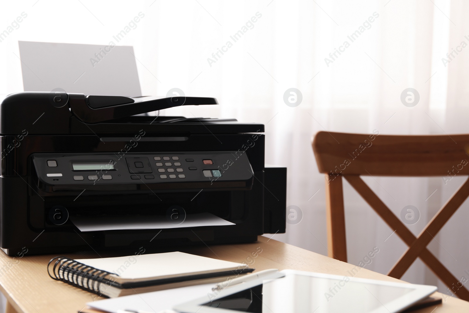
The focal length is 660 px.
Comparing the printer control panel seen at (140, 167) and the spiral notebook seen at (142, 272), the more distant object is the printer control panel.
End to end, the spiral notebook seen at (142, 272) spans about 22 cm.
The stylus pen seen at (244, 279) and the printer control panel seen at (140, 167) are 24 cm apart.
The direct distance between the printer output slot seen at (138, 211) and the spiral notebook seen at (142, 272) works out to 20 cm.
